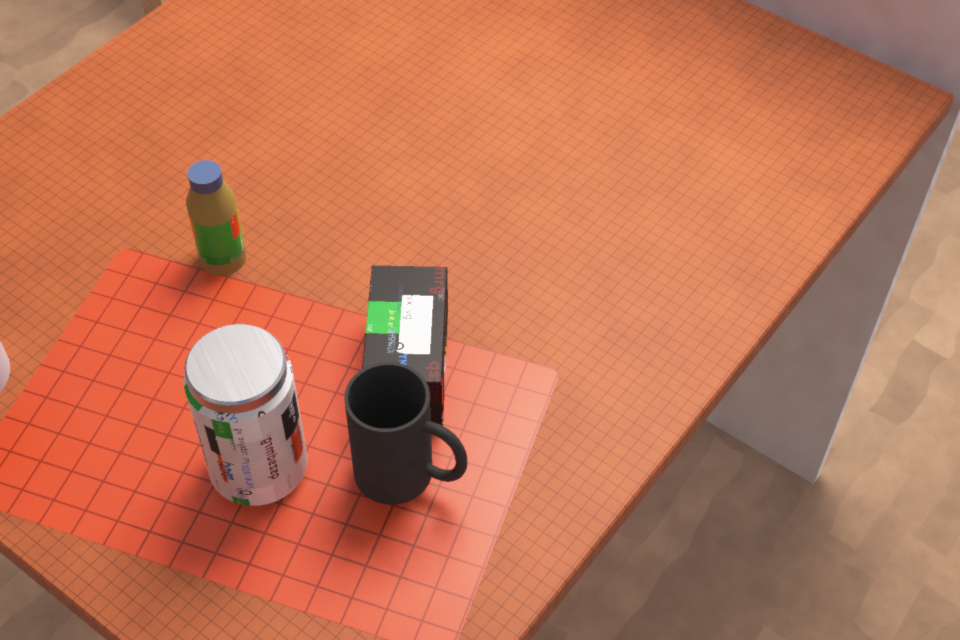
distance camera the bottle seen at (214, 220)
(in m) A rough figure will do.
That's 1.21 m.
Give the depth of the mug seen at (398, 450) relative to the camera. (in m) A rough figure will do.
Roughly 1.06 m from the viewpoint.
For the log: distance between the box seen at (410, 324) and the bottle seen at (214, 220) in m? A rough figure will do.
They're about 0.21 m apart.
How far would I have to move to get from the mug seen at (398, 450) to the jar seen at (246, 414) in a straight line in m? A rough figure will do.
Just about 0.12 m.
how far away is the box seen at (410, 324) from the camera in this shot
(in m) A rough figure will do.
The depth is 1.15 m.
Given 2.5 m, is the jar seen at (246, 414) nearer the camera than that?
yes
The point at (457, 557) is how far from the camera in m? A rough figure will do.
Around 1.09 m.
